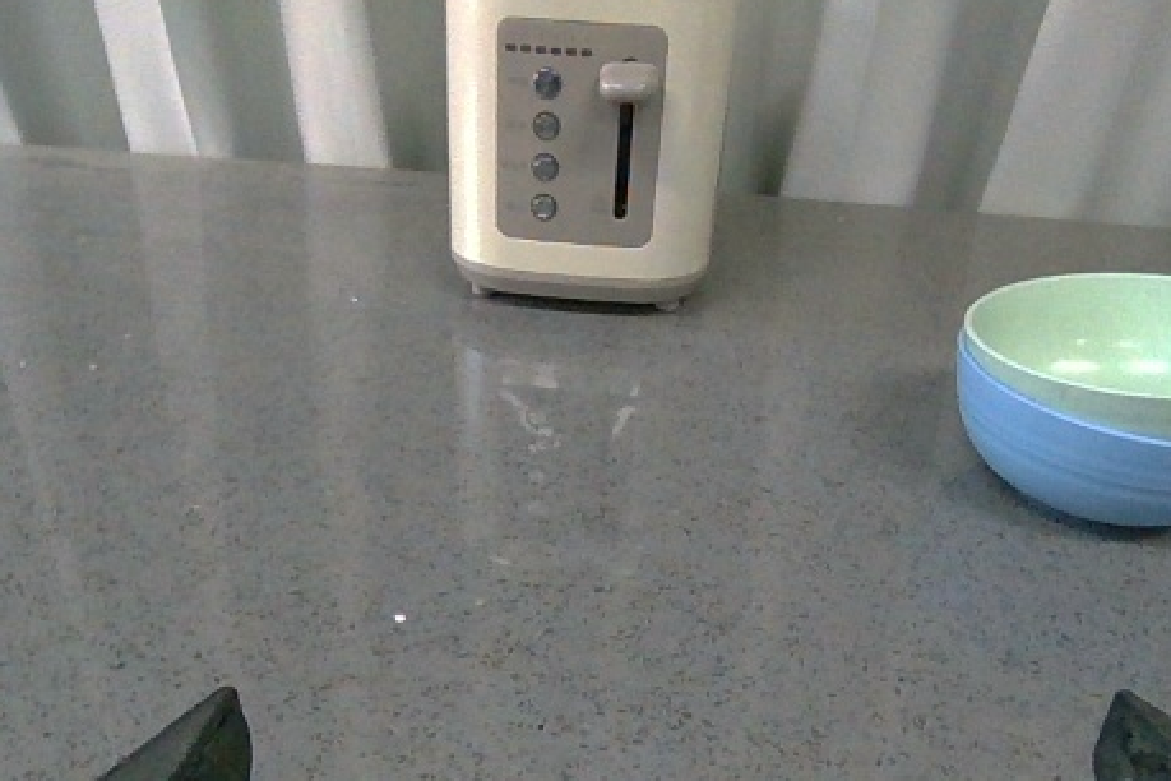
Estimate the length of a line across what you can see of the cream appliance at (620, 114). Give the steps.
Physical span ≈ 14.2 cm
Opposite edges: (449, 103), (724, 121)
Span in pixels = √((724 - 449)² + (121 - 103)²) = 276 px
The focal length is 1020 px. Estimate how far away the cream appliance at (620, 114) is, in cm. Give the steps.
Distance from the camera = focal length × physical span / span in pixels = 1020 × 14.2 / 276 = 52.5 cm
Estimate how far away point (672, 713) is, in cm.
31.0
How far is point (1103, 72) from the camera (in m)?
0.728
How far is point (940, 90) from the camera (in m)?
0.754
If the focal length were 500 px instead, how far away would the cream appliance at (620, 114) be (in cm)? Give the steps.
Distance from the camera = focal length × physical span / span in pixels = 500 × 14.2 / 276 = 25.7 cm
